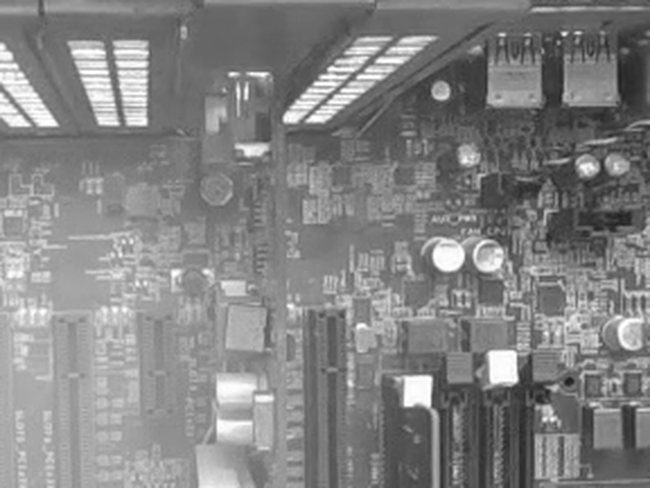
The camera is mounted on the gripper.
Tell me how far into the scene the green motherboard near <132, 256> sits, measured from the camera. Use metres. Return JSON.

{"value_m": 0.212}

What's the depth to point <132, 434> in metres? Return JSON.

{"value_m": 0.211}

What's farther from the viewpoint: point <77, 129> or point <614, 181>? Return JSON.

{"value": "point <614, 181>"}

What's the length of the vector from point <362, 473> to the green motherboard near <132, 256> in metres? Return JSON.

{"value_m": 0.078}

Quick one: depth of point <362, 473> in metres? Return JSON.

{"value_m": 0.222}

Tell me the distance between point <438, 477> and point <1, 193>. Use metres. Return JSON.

{"value_m": 0.120}

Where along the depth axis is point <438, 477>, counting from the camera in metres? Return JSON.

{"value_m": 0.195}

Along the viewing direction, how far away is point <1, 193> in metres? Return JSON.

{"value_m": 0.206}

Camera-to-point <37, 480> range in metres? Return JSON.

{"value_m": 0.205}

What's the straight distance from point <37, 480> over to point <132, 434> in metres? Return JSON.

{"value_m": 0.026}

